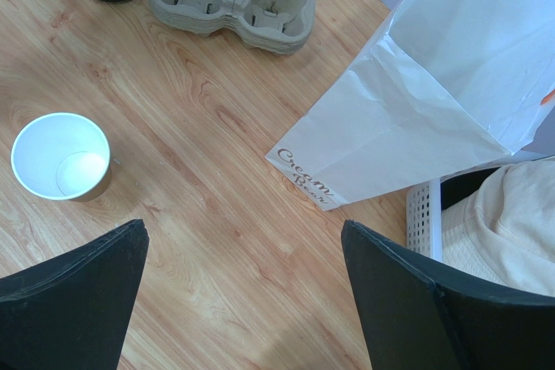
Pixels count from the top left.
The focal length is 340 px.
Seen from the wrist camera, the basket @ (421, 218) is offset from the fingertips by 222 millimetres to the right.
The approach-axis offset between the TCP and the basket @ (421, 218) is 165 millimetres.
